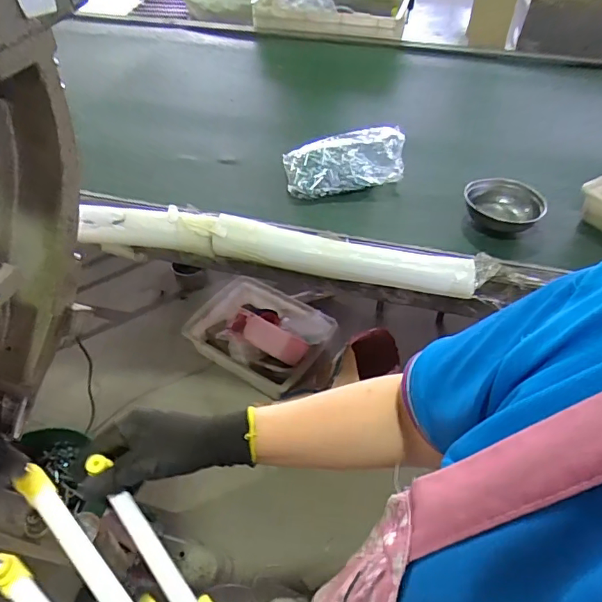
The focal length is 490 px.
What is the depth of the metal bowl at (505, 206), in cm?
96.8
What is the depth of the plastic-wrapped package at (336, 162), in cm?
106.2
